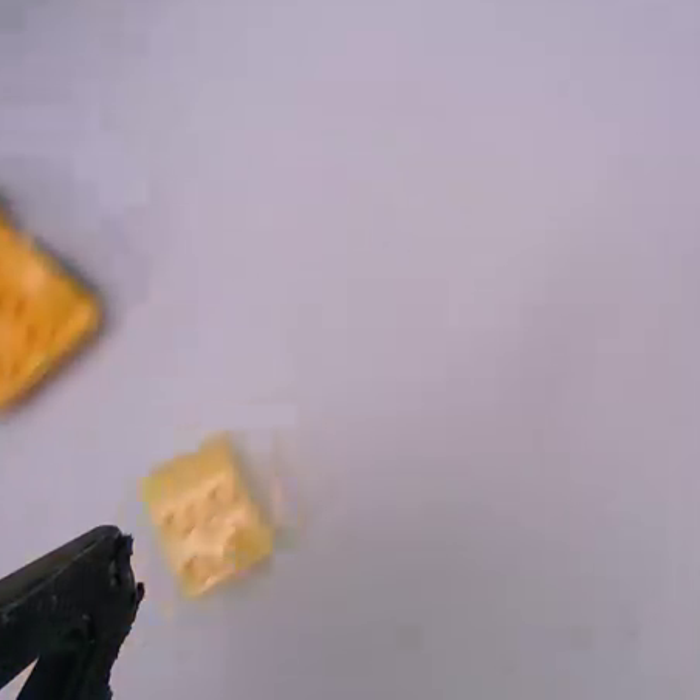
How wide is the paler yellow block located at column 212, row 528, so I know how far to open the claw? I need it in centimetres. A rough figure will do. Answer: Edge to edge, the paler yellow block located at column 212, row 528 spans 3cm.
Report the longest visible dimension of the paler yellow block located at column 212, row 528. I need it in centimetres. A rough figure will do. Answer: In the real world, the longest dimension of the paler yellow block located at column 212, row 528 is about 4cm.
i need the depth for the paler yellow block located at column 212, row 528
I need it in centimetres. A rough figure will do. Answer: The estimated depth of the paler yellow block located at column 212, row 528 from the camera is 20cm.
